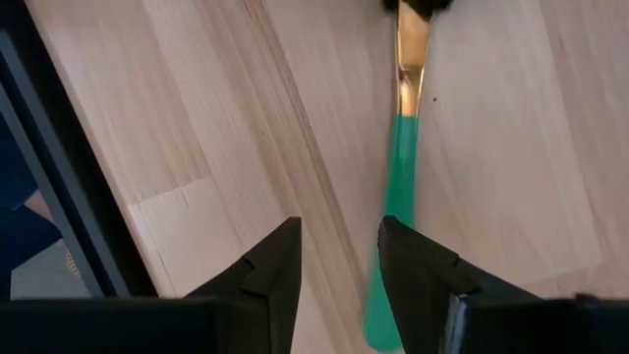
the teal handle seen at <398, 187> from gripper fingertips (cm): 3.4
